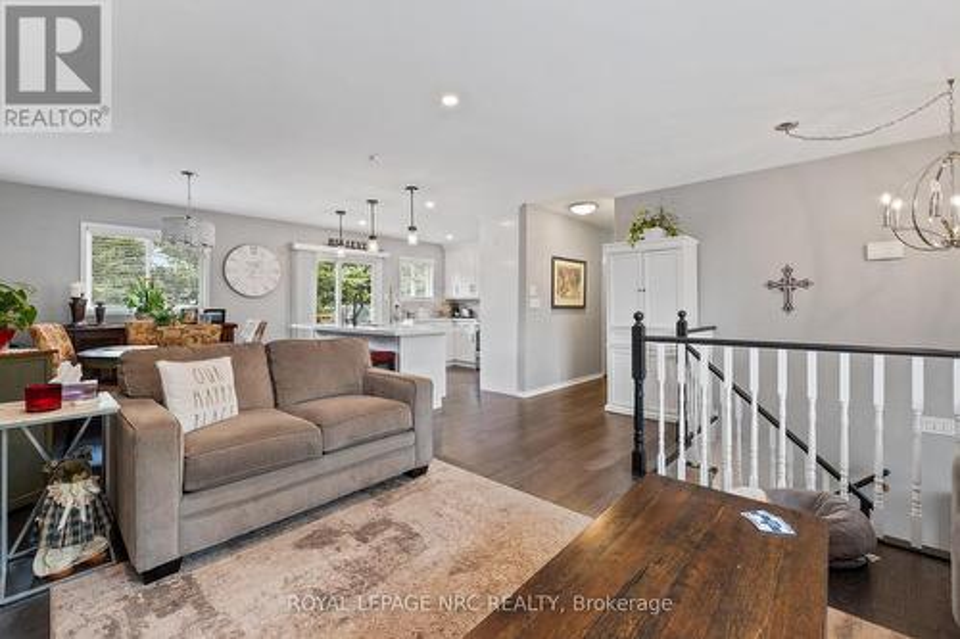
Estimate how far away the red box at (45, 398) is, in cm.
183.7
